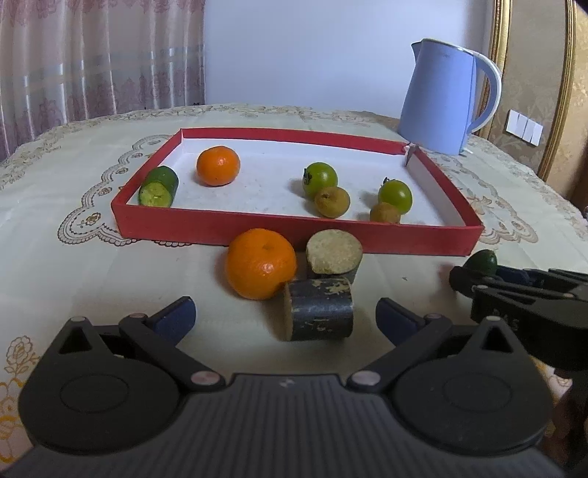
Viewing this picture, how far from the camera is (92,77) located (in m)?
0.662

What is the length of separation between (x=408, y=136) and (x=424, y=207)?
0.971ft

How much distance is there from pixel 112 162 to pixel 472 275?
42.8 cm

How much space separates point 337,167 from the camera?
333mm

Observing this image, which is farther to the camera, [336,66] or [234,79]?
[234,79]

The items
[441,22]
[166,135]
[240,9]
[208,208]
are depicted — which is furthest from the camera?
[240,9]

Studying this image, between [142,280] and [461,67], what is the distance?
598 mm

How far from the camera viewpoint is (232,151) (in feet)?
0.876

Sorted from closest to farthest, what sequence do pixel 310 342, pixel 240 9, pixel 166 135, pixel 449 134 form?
1. pixel 310 342
2. pixel 166 135
3. pixel 449 134
4. pixel 240 9

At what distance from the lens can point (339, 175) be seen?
1.031 feet

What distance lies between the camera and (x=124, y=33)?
2.146 feet

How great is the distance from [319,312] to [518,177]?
0.633 m

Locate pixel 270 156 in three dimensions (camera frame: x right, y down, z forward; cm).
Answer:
(-2.1, -9.8, 33.8)

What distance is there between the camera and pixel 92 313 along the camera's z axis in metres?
0.140

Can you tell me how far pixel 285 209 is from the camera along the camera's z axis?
0.249 m

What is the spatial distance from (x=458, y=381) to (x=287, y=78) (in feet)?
4.065

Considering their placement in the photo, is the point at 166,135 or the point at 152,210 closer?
the point at 152,210

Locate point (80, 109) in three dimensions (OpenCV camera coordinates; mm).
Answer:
(-728, -438, 687)

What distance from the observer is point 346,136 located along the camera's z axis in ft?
1.112

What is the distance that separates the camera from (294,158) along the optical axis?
0.339 meters

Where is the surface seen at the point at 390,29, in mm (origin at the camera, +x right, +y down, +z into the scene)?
(408, -802, 802)

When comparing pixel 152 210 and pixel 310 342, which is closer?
pixel 310 342

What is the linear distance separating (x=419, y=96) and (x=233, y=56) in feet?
3.147
